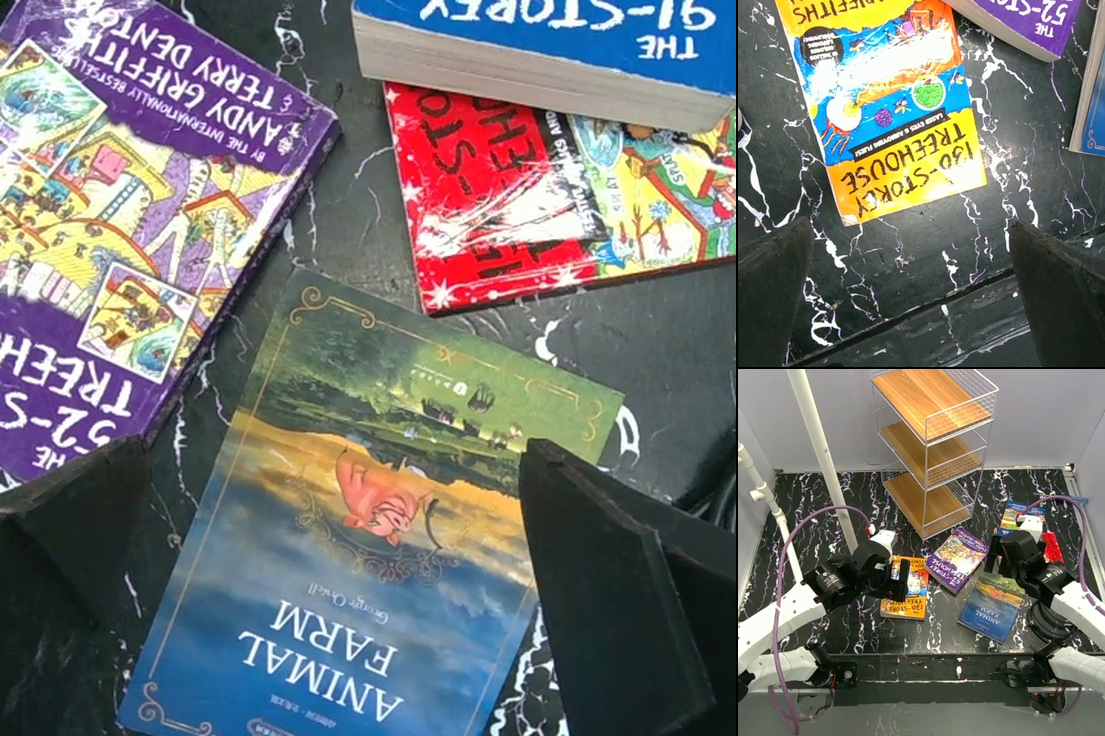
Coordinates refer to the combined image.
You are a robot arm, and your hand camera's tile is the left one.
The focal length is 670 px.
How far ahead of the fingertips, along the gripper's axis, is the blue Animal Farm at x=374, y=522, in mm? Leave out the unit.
48
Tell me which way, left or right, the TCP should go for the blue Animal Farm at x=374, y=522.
right
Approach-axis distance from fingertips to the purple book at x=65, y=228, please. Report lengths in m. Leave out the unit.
0.137
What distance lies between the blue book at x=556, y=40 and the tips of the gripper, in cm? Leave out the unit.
16.6
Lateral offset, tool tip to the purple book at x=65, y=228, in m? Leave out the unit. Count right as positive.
-0.111
